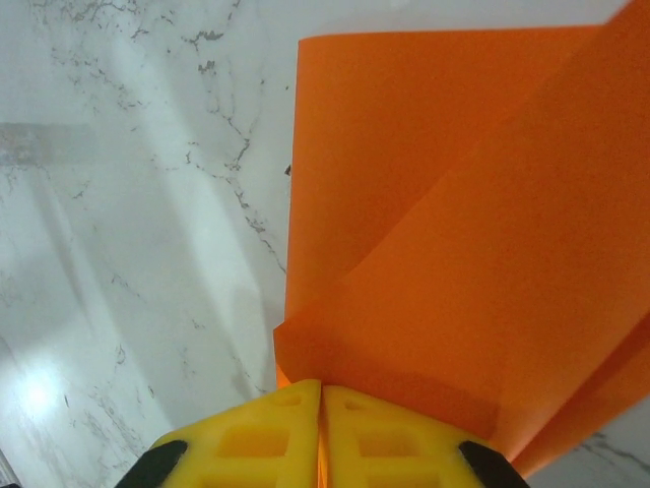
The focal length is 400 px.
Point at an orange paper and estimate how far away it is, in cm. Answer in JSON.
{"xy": [457, 224], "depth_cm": 6.0}
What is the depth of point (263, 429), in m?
0.07
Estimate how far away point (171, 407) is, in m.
0.15
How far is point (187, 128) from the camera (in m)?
0.11
